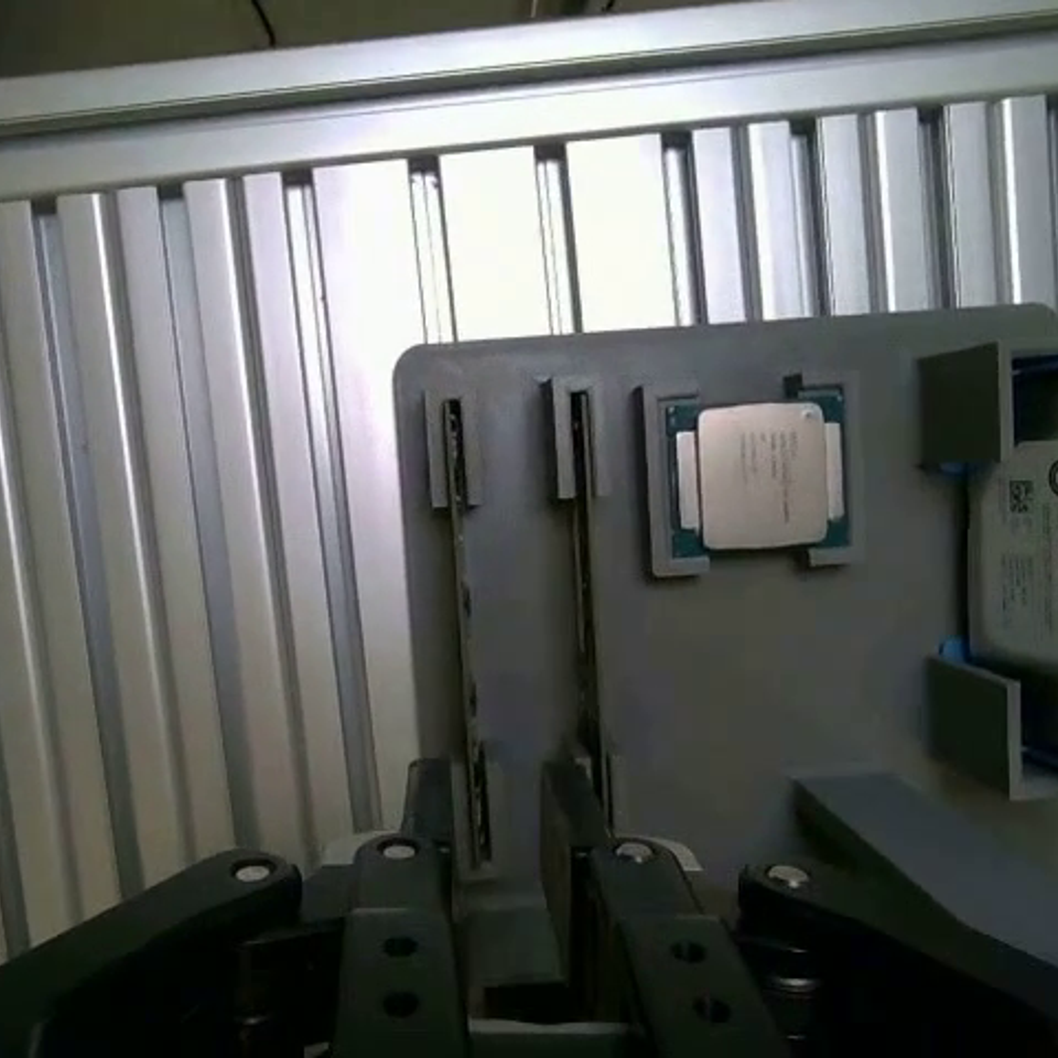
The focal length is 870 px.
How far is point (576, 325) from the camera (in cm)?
27.4
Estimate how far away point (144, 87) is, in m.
0.27
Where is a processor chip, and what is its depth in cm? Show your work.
Position in the image: (763, 452)
Opposite edges: (764, 405), (770, 548)
Apparent size = sqrt((770 - 764)**2 + (548 - 405)**2) = 143 px
Real size ~ 4.2 cm
Depth = focal length * real size / apparent size = 870 * 4.2 / 143 = 25.6 cm
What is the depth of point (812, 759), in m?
0.27
